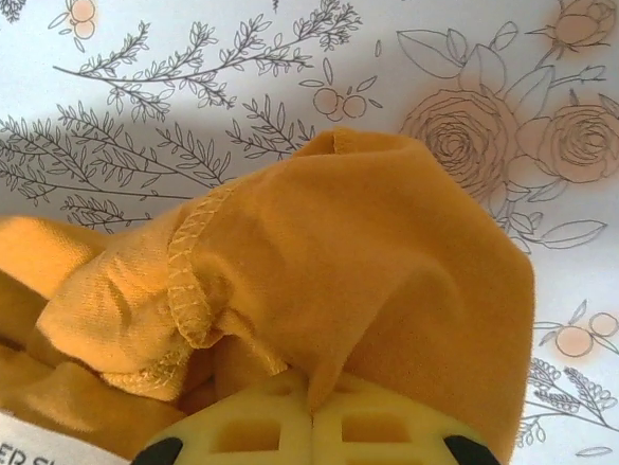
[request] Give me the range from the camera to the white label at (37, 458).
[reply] The camera is 8.6 cm from the white label at (37, 458).
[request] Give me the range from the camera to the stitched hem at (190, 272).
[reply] The camera is 8.8 cm from the stitched hem at (190, 272).
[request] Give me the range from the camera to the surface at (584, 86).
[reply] The camera is 13.7 cm from the surface at (584, 86).
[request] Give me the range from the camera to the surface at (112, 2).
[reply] The camera is 15.9 cm from the surface at (112, 2).
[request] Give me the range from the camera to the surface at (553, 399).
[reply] The camera is 14.3 cm from the surface at (553, 399).
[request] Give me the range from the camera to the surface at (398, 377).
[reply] The camera is 9.3 cm from the surface at (398, 377).
